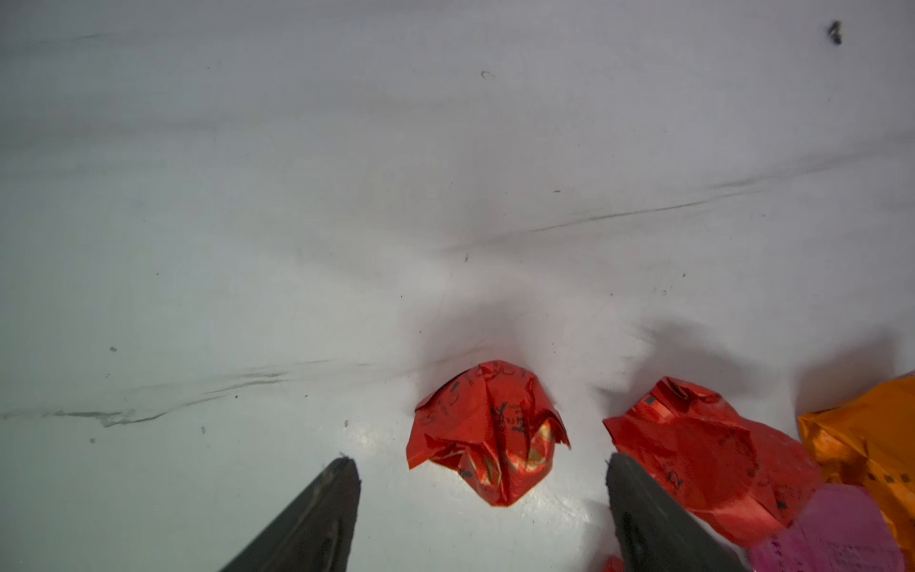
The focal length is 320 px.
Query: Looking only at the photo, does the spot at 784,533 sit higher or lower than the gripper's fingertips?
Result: lower
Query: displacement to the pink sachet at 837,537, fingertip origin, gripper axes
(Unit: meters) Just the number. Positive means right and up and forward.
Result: (+0.163, -0.068, +0.016)
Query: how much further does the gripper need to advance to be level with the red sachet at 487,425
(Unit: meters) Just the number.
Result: 0.025
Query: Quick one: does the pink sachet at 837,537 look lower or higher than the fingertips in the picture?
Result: lower
